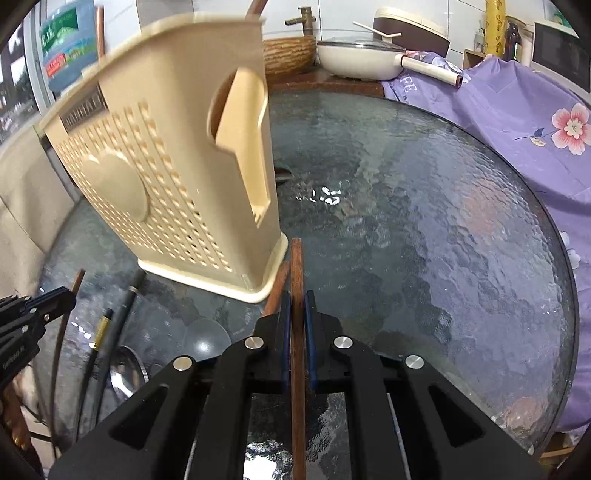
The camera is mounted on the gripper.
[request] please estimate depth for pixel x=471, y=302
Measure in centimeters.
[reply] 13 cm from the camera.
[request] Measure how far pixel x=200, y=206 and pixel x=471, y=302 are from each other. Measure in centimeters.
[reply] It comes to 19 cm.
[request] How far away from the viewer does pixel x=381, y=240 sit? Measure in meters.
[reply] Its depth is about 0.18 m.
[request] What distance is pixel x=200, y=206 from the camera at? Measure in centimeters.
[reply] Roughly 9 cm.
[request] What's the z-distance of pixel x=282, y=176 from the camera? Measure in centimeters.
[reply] Around 25 cm.
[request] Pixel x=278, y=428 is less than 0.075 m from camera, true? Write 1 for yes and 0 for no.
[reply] 0
